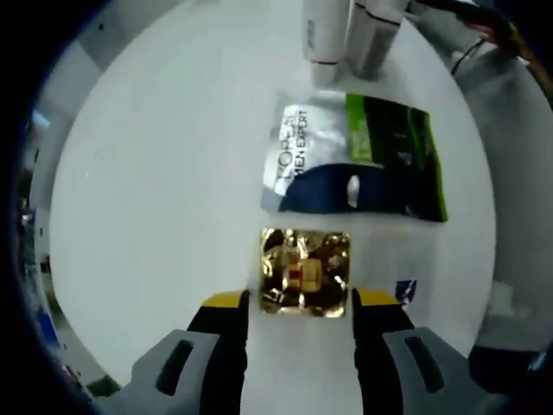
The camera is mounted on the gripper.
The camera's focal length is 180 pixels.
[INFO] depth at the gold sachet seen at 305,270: 0.123 m.
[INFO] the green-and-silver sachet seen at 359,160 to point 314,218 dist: 0.056 m.
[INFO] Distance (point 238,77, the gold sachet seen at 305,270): 0.201 m.
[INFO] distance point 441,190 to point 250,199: 0.167 m.
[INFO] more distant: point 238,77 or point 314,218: Point 238,77.
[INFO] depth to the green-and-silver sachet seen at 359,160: 0.129 m.
